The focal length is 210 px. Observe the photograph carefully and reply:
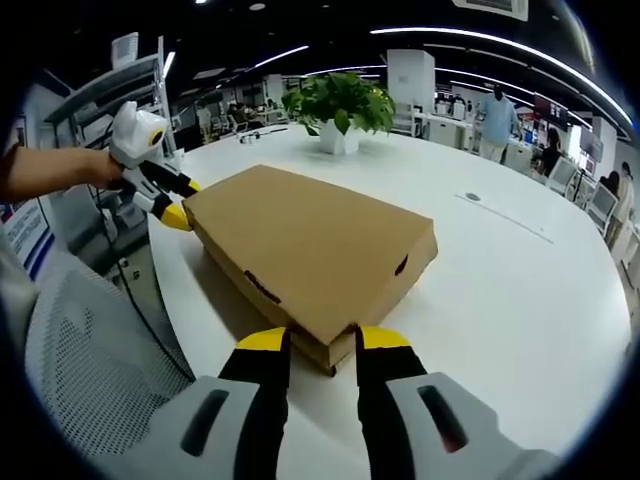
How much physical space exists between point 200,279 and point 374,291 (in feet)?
0.83

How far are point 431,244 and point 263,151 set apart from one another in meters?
0.82

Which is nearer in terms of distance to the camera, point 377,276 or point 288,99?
point 377,276

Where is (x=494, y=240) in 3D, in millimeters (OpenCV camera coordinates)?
(311, 7, 284)

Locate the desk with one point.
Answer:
(520, 300)

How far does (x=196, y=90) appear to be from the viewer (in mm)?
4321

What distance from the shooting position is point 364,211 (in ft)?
0.62

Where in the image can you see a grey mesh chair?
(80,360)

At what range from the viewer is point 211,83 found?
14.547 ft

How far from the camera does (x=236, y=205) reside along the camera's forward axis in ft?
0.72

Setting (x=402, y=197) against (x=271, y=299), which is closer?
(x=271, y=299)

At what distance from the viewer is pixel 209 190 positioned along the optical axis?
0.879 ft

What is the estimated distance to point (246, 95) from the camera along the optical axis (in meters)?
5.16

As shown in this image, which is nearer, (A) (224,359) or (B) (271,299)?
(B) (271,299)

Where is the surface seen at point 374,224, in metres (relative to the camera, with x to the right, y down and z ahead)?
(0.045, -0.010, 0.173)

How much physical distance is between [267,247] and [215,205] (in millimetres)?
117

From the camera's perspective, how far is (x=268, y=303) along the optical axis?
0.430 feet

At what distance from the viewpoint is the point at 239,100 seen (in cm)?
513.1

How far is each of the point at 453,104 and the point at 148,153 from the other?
5827mm
